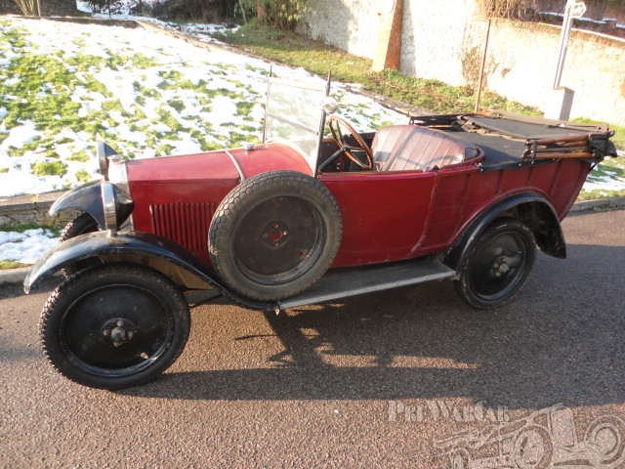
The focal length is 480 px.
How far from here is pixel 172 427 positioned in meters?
2.55

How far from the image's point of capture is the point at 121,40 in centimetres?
952

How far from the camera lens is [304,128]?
333cm

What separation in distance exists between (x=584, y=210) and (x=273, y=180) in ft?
16.9

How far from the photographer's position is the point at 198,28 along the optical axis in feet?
55.7

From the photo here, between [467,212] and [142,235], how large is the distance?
2.31 m

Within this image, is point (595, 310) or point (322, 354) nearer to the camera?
point (322, 354)

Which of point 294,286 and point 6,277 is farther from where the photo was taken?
point 6,277

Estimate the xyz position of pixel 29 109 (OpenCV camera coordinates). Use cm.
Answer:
(-382, -168, 648)

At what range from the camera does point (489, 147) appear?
152 inches

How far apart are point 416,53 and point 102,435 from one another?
12.4 m

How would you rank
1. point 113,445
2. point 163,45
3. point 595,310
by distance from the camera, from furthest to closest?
point 163,45, point 595,310, point 113,445

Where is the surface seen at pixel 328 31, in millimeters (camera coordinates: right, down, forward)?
(528, -6638, 15719)

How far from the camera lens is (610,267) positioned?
15.1ft

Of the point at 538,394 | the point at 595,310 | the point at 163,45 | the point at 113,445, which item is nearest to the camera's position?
the point at 113,445

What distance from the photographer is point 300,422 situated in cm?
262

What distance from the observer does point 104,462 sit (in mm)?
2326

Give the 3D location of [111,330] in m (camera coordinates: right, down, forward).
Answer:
(-1.15, 0.55, 2.75)

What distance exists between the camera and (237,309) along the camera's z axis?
370 centimetres

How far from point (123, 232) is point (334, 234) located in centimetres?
126

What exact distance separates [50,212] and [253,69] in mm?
7043

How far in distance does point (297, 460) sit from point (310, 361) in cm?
81

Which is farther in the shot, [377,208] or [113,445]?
[377,208]
